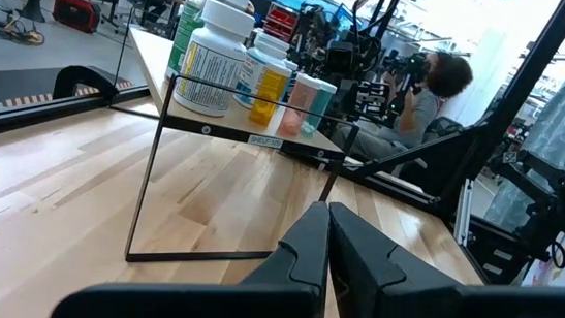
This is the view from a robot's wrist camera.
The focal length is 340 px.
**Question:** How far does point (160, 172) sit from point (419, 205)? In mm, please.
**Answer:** roughly 572 mm

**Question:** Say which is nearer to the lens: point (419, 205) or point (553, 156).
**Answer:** point (419, 205)

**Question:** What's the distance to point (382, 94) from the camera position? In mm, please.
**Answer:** roughly 566 mm

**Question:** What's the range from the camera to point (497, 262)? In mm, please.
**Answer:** roughly 765 mm

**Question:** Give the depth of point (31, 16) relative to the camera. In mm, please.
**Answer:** roughly 4098 mm

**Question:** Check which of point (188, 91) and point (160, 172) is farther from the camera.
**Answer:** point (160, 172)

